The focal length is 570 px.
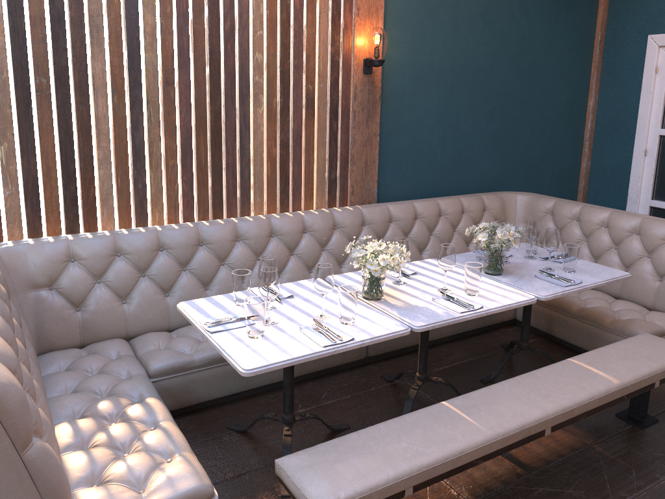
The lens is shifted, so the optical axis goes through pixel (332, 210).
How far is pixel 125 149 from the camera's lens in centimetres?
334

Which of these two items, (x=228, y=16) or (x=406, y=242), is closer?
(x=406, y=242)

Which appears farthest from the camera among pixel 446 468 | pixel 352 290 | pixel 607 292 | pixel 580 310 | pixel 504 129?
pixel 504 129

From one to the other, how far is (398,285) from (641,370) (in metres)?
1.22

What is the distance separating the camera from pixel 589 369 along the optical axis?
2736 mm

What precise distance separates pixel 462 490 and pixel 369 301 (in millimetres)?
914

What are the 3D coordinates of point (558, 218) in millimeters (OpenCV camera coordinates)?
(1774, 62, 4503)

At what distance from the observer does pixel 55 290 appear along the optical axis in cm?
306

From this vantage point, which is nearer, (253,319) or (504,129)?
(253,319)

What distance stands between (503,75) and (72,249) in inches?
143

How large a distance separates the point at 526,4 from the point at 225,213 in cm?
313

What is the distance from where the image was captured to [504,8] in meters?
4.74

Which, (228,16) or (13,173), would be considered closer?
(13,173)

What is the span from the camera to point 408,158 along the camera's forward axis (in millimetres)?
4512

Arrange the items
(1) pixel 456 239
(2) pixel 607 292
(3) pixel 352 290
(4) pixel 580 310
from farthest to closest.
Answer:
(1) pixel 456 239 > (2) pixel 607 292 > (4) pixel 580 310 > (3) pixel 352 290

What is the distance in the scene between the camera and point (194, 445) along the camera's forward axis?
274 centimetres

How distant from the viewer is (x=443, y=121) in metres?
4.63

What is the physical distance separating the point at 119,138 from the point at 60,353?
121 centimetres

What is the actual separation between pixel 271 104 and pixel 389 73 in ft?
3.34

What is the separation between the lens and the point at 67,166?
10.5 feet

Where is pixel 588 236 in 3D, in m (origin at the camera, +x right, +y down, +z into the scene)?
(1.92, 0.19, 4.30)

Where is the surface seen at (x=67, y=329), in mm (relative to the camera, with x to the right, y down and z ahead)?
(-1403, 625, 3038)

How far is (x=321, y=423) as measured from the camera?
295cm
